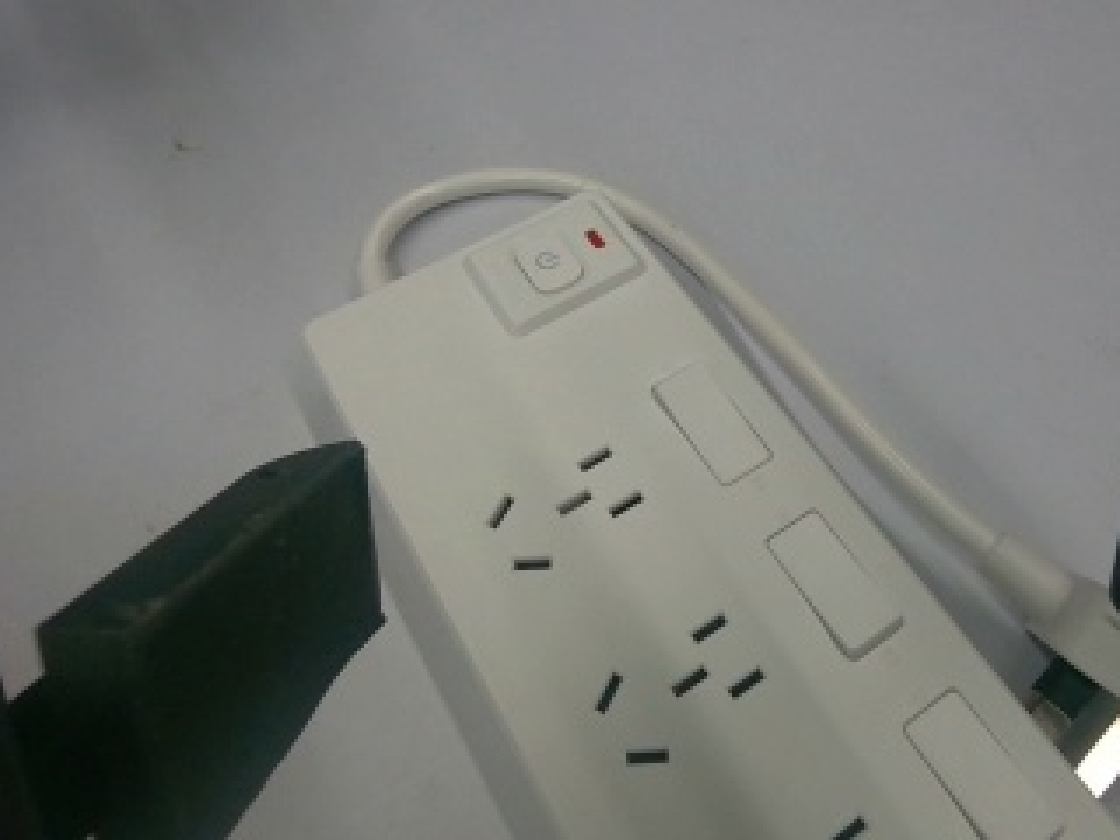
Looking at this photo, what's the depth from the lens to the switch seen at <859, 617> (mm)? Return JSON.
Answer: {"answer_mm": 149}
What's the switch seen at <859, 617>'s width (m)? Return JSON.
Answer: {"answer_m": 0.012}
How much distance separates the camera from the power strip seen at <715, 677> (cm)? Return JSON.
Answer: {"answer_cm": 14.5}
